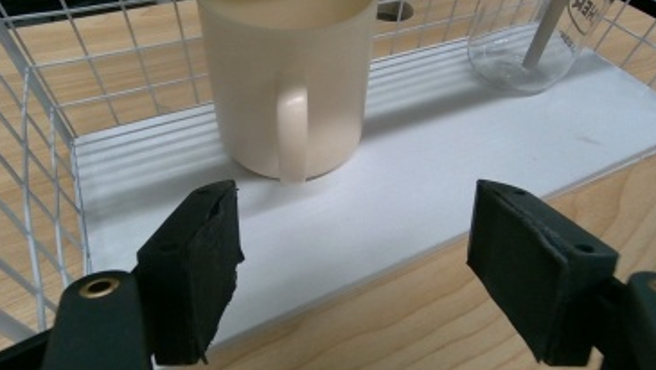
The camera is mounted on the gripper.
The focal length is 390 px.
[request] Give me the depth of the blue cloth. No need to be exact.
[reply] blue cloth not found
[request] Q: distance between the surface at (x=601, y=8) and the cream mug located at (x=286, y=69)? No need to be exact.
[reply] 20 cm
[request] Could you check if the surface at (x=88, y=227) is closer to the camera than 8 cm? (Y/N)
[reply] N
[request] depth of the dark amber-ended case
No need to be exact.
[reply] no dark amber-ended case in this image
